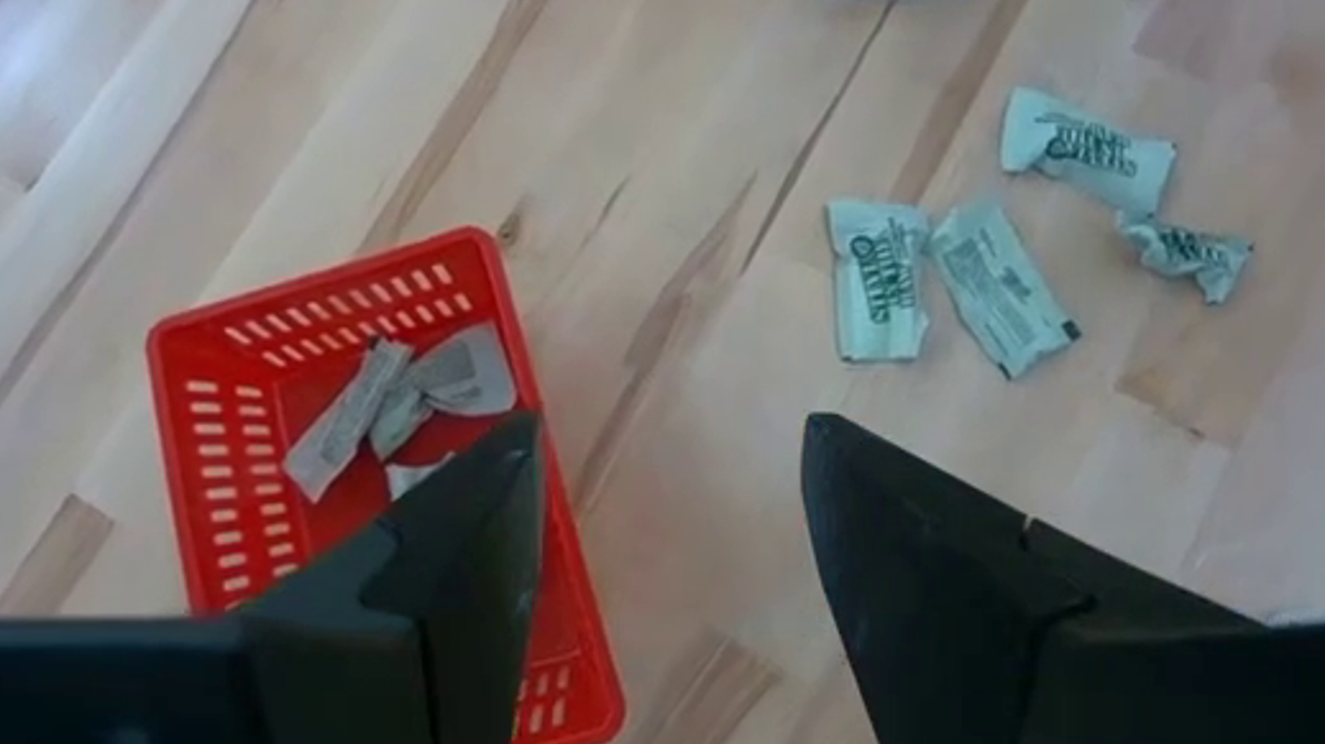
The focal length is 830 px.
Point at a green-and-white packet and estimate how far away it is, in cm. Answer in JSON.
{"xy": [1016, 320], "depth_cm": 28.9}
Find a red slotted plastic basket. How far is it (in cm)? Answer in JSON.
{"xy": [254, 356], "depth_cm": 28.5}
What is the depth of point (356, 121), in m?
0.33
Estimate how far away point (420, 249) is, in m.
0.25
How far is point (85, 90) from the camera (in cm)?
33.6
